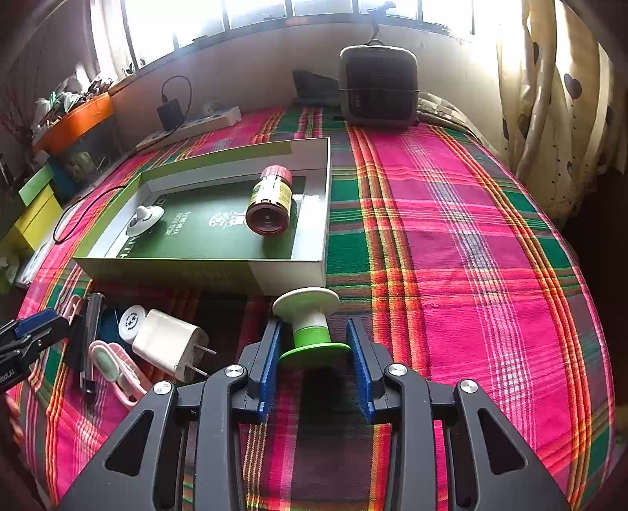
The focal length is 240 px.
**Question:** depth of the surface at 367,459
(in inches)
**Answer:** 3.3

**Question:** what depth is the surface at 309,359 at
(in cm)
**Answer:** 10.0

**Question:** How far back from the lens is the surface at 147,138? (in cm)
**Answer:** 42.4

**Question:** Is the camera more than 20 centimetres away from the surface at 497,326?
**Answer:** no

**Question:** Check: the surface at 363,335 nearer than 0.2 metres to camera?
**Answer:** yes

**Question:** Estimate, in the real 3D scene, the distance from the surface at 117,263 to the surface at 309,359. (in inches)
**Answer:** 6.1

